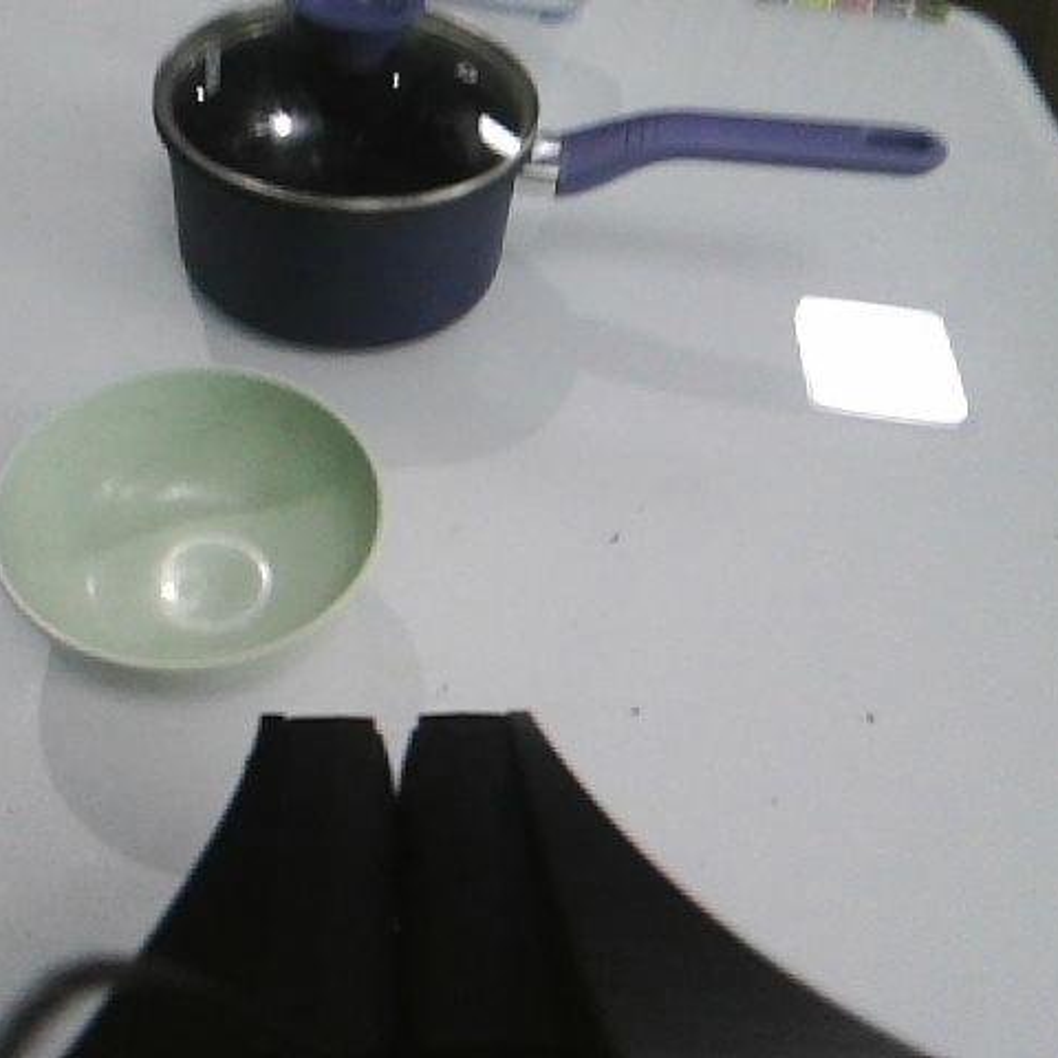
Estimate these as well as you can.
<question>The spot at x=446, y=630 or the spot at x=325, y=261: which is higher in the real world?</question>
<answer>the spot at x=325, y=261</answer>
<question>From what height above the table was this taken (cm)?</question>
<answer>about 35.7cm</answer>
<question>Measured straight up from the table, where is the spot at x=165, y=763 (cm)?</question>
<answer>about 0.0cm</answer>
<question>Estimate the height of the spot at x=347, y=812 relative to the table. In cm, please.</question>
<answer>about 26.3cm</answer>
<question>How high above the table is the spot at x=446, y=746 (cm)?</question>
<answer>about 25.5cm</answer>
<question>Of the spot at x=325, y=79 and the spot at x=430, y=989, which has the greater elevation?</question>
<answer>the spot at x=430, y=989</answer>
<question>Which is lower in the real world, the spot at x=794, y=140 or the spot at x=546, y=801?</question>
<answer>the spot at x=794, y=140</answer>
